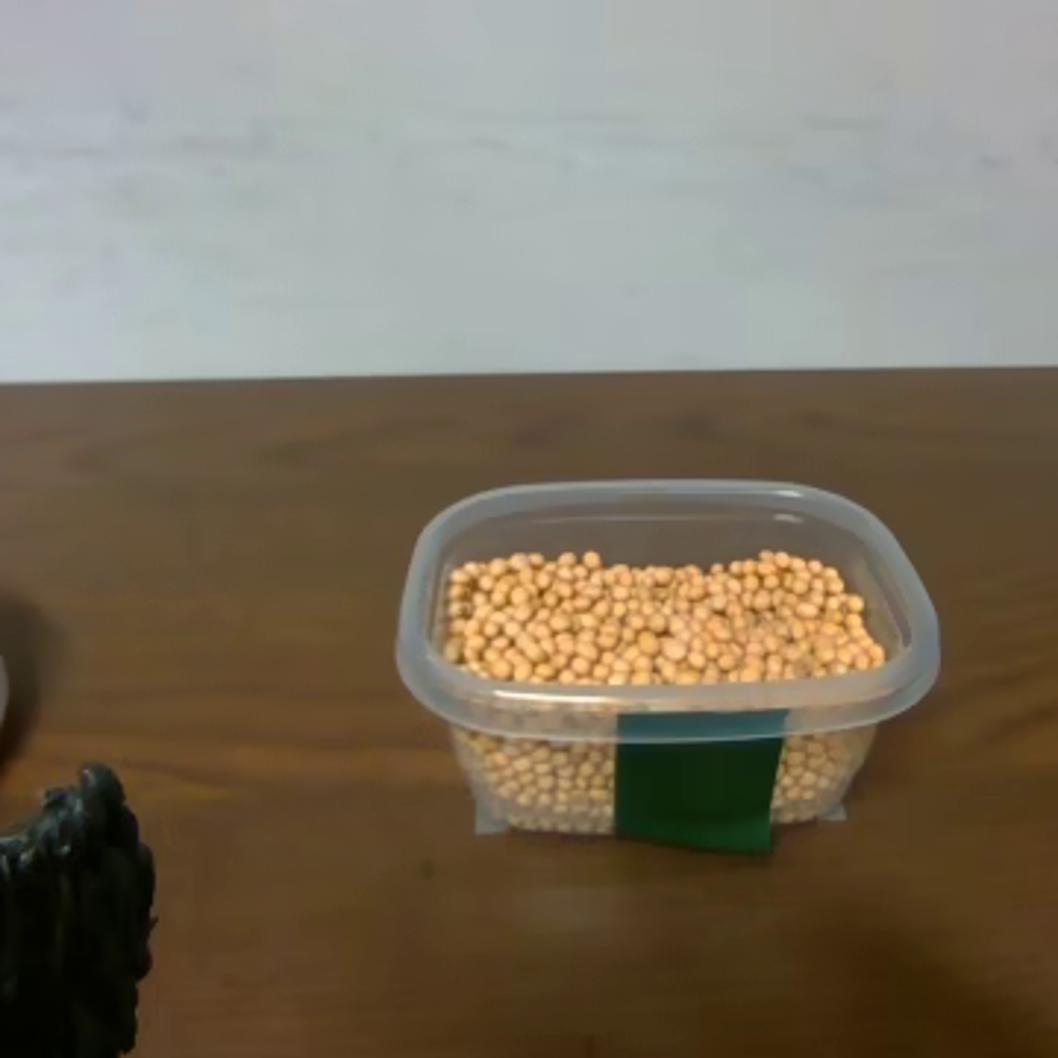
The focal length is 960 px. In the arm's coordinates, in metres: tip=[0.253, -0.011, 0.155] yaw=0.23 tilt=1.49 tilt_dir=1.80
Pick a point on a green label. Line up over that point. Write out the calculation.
Green label: at (695, 794)
Going straight down, the gripper lands: below the picture
Gap right in the picture ≈ 0.027 m
Gap up in the picture ≈ 0.136 m
Picture right, in the arm's axes = (cos(yaw), sin(yaw)) = (cos(0.23), sin(0.23)) = (0.974, 0.228)
Picture up, in the arm's axes = (-sin(yaw), cos(yaw)) = (-0.228, 0.974)
Move = gap right × picture right + gap up × picture up = 0.027 × (0.974, 0.228) + 0.136 × (-0.228, 0.974) = (-0.005, 0.139) m
New position = tip + move = (0.253, -0.011) + (-0.005, 0.139) = (0.248, 0.128) m
Length of the move = √((-0.005)² + 0.139²) = 0.139 m
Lined up before the move (within 0.02 m)? 0.139 ≥ 0.02, so no
